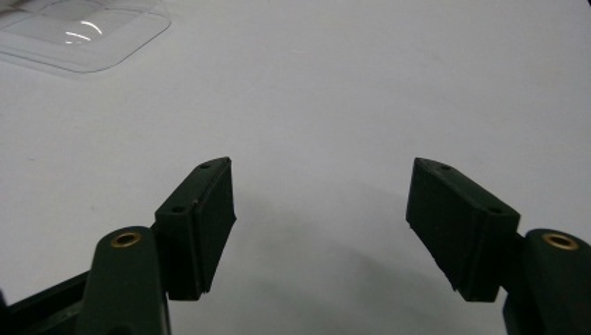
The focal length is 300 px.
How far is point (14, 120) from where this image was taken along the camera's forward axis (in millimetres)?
177

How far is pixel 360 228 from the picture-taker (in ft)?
0.423

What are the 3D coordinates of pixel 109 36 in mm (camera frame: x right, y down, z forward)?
(-146, -103, 237)

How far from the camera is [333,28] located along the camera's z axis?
23.8 centimetres

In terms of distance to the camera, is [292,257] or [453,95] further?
[453,95]

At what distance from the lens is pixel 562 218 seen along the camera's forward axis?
13.0cm

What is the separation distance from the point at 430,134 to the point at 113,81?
0.201m

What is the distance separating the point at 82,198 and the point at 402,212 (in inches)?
5.77

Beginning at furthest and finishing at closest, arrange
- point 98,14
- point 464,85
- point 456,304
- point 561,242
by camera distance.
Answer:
point 98,14, point 464,85, point 456,304, point 561,242

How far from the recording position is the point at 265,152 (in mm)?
157

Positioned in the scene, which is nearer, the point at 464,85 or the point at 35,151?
the point at 35,151

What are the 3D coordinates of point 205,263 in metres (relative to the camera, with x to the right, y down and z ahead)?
(-0.022, 0.023, 0.073)

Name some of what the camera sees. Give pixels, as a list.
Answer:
- clear plastic lid (77,35)

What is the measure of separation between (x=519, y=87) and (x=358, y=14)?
0.134 meters

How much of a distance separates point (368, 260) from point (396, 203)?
1.23 inches

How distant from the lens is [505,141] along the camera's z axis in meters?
0.159

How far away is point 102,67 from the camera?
21.0 centimetres

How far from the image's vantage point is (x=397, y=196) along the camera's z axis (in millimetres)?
139
